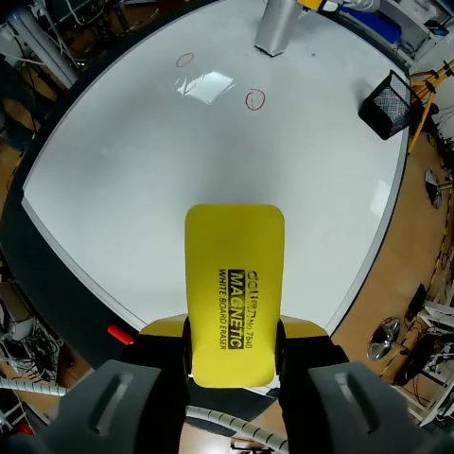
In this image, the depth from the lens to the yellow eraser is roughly 88 mm.
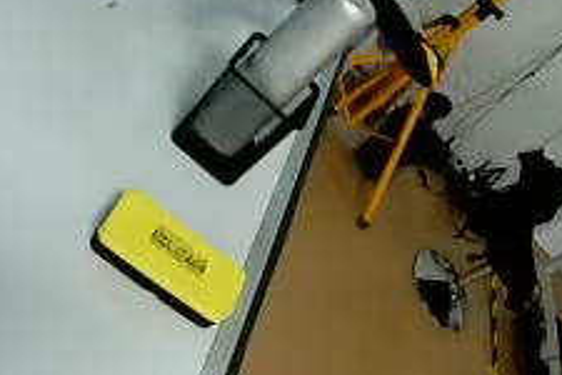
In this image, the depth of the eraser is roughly 358 mm.
